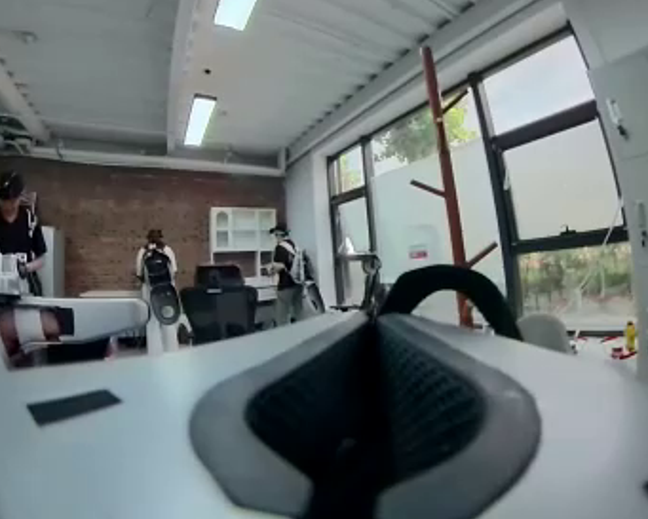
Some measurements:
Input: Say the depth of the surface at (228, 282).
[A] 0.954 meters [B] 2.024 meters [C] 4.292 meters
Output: B
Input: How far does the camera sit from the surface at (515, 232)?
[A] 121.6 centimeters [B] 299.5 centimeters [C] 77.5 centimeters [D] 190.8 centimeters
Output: D
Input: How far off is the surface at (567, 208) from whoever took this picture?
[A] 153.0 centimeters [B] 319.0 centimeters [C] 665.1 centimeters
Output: A
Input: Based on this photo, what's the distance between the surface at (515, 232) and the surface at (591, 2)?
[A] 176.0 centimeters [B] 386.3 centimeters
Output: A
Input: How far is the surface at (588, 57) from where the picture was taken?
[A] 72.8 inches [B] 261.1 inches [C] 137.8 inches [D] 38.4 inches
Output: D
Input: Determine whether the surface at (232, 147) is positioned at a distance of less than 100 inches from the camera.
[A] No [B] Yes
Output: A
